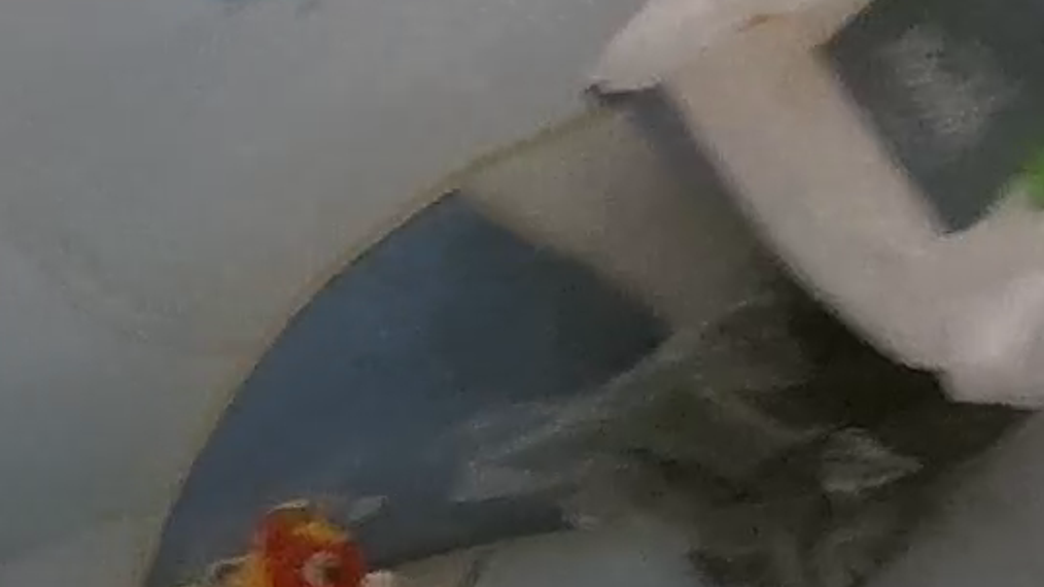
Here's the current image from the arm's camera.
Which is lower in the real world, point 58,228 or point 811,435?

point 58,228

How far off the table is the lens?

196 mm

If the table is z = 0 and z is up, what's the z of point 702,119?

33 mm

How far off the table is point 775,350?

32 mm

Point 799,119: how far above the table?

36 mm

